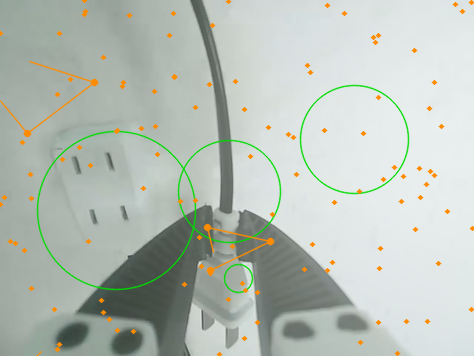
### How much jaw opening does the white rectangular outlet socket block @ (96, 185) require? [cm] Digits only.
3.6

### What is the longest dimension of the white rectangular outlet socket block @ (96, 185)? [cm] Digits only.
5.8

